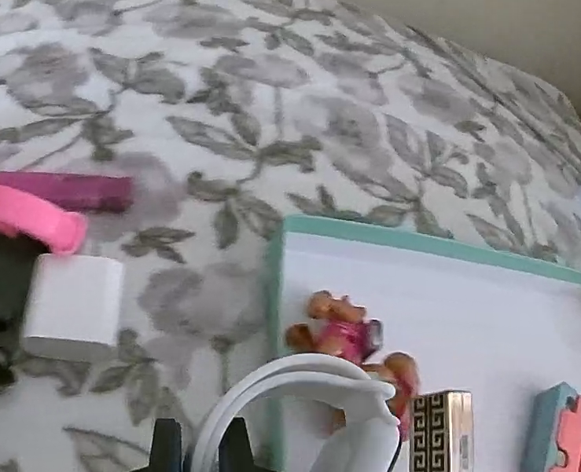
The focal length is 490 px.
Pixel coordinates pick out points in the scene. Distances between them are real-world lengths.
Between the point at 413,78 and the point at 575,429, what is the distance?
311 mm

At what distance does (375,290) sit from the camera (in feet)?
0.90

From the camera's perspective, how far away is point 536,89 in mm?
513

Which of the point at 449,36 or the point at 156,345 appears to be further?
the point at 449,36

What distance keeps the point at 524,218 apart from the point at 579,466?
0.20 meters

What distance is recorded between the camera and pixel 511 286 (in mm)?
315

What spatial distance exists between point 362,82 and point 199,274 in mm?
229

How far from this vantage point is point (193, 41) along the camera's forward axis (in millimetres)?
350

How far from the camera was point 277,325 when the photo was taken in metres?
0.21

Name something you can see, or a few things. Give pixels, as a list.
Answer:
- white smartwatch [344,446]

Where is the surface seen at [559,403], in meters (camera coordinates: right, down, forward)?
(0.174, 0.094, 0.257)

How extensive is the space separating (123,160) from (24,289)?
0.343 ft

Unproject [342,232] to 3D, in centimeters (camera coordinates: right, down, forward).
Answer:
(2.8, -0.2, 25.9)

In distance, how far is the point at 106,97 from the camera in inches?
11.50

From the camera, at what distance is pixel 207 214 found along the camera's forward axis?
26.8 cm

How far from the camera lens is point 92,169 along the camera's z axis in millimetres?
259

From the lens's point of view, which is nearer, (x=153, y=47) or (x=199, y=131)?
(x=199, y=131)

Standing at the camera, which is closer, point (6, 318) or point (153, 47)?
point (6, 318)
